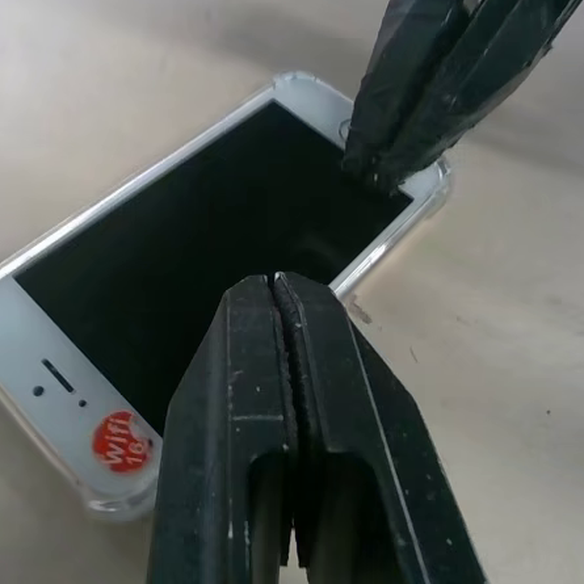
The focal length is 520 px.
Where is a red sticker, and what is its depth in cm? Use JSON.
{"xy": [118, 445], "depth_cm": 10.4}
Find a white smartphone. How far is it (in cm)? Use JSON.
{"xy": [84, 328], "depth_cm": 11.6}
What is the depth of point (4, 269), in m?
0.12
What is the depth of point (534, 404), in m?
0.11
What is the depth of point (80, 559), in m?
0.09
